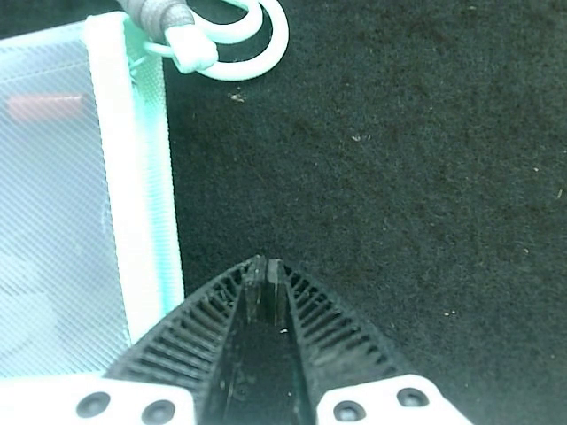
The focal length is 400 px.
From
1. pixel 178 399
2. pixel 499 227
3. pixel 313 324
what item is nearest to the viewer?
pixel 178 399

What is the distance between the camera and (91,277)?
0.156m

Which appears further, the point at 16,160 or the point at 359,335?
the point at 16,160

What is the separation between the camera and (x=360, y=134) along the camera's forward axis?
0.495 ft

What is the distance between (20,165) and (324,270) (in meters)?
0.125

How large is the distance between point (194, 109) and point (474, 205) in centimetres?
11.1

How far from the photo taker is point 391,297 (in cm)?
14.2

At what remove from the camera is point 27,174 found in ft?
0.522

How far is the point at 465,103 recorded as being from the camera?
0.148 meters

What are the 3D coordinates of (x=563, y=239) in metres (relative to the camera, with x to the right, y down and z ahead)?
(0.097, 0.011, 0.137)

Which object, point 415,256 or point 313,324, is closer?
point 313,324

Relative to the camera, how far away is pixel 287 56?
15.9 cm

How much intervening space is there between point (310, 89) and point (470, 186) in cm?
6.9

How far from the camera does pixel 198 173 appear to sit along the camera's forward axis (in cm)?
15.6

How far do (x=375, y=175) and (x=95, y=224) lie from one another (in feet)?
0.357

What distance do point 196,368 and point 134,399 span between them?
0.016m

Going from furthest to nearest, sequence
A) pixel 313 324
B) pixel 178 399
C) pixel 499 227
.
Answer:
1. pixel 499 227
2. pixel 313 324
3. pixel 178 399

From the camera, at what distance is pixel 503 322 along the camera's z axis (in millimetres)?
136

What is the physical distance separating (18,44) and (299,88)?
0.112m

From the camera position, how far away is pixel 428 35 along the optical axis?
0.154 m

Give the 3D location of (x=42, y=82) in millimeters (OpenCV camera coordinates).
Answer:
(-92, -49, 158)

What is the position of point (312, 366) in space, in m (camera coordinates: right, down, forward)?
(0.007, 0.034, 0.086)
